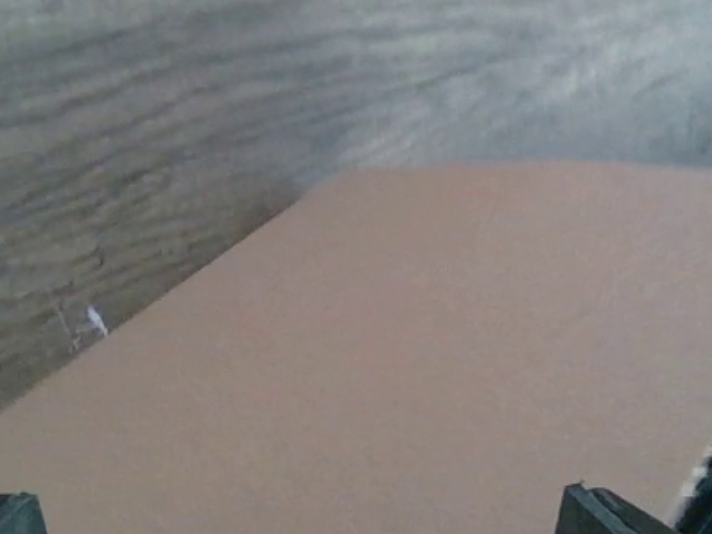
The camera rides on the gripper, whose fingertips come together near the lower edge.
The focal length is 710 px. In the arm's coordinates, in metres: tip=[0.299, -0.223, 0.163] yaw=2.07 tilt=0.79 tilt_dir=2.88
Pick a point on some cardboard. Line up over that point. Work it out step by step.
Cardboard: pixel (300, 475)
Spot straight below the gripper: (73, 449)
Error right in the picture: about 0.028 m
Error up in the picture: about -0.001 m
Picture right, in the arm's axes = (cos(yaw), sin(yaw)) = (cos(2.07), sin(2.07)) = (-0.479, 0.878)
Picture up, in the arm's axes = (-sin(yaw), cos(yaw)) = (-0.878, -0.479)
Move = error right * picture right + error up * picture up = 0.028 * (-0.479, 0.878) + (-0.001) * (-0.878, -0.479) = (-0.013, 0.025) m
Target = tip + move = (0.299, -0.223) + (-0.013, 0.025) = (0.286, -0.198) m
Distance to move = sqrt((-0.013)^2 + 0.025^2) = 0.028 m
Lined up before the move (within 0.02 m)? 0.028 >= 0.02, so no
